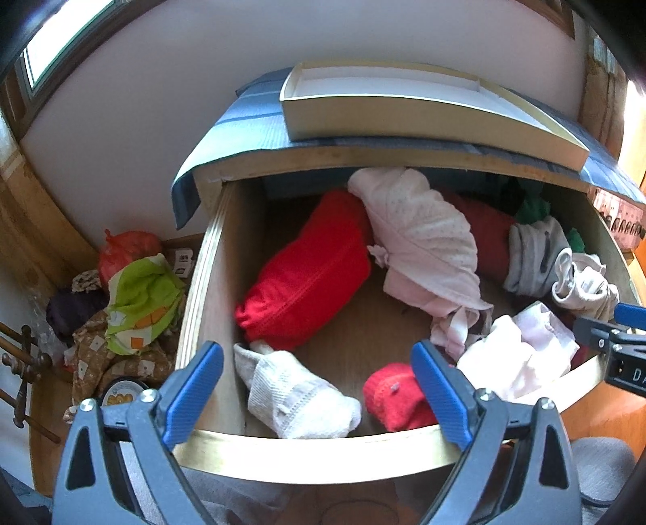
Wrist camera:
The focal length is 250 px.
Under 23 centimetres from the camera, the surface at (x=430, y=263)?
Yes
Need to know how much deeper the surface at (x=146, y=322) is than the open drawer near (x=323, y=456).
47.3 centimetres
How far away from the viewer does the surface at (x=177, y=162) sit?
50.5 centimetres
